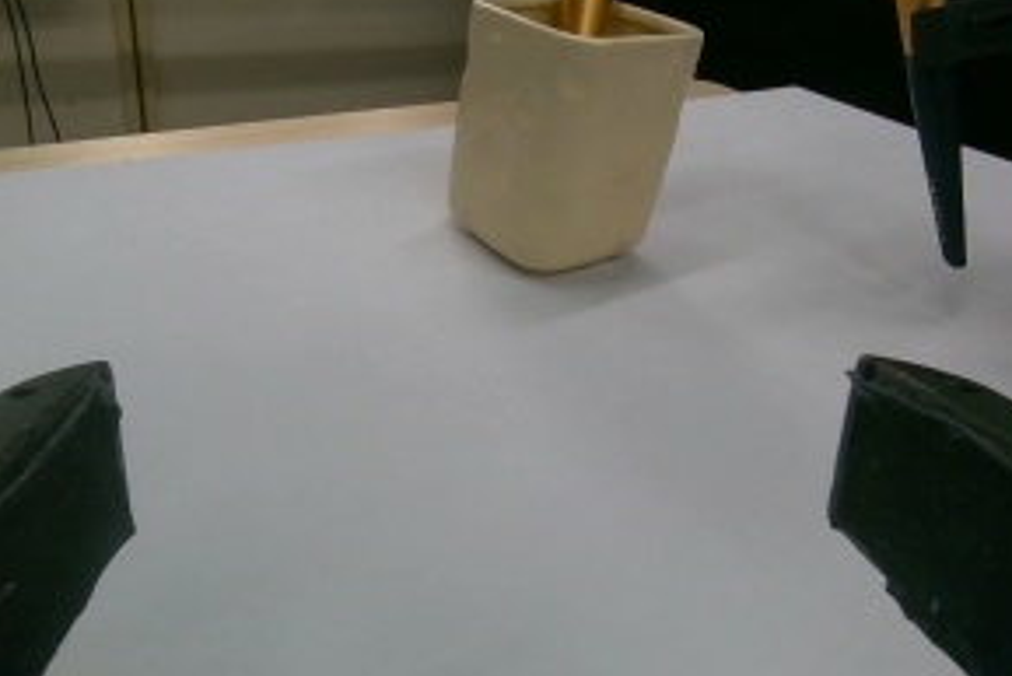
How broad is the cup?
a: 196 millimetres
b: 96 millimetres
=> b
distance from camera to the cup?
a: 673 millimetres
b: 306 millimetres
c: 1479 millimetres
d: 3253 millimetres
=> b
